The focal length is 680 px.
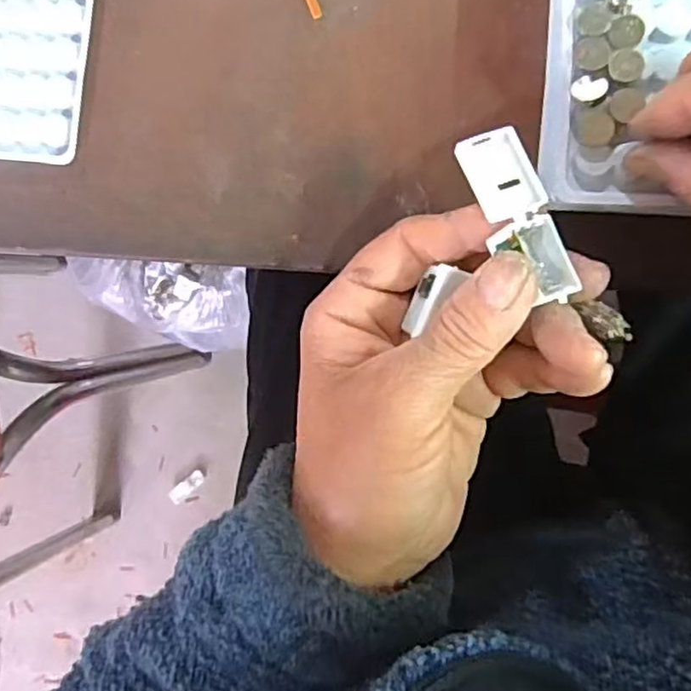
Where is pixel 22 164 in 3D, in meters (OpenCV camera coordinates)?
(-0.134, -0.075, 0.264)

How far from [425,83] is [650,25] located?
7.9 cm

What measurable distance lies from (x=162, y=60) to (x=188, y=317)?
1.620ft

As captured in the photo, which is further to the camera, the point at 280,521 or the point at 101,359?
the point at 101,359

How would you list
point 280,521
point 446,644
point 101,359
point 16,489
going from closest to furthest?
1. point 446,644
2. point 280,521
3. point 101,359
4. point 16,489

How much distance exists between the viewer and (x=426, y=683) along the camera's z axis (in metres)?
0.18

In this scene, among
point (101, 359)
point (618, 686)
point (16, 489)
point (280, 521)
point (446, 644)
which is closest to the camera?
point (446, 644)

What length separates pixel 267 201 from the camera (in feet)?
0.86

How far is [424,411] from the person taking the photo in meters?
0.20

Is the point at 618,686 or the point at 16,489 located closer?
the point at 618,686

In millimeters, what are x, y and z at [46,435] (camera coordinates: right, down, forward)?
(-442, 129, 979)

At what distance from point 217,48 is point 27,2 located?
8.6 cm

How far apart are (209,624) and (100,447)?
2.741 feet

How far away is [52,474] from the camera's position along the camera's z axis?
1.01 m

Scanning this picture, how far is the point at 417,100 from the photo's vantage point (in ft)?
0.86

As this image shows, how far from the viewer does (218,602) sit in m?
0.23

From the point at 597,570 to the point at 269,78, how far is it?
10.08 inches

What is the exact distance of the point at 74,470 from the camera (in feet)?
3.33

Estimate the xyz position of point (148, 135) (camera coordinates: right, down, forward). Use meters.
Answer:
(-0.081, -0.086, 0.263)

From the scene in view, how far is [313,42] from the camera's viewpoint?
26.1 centimetres

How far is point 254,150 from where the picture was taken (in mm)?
263

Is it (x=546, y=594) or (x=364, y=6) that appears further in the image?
(x=546, y=594)

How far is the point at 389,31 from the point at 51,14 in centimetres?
14.2
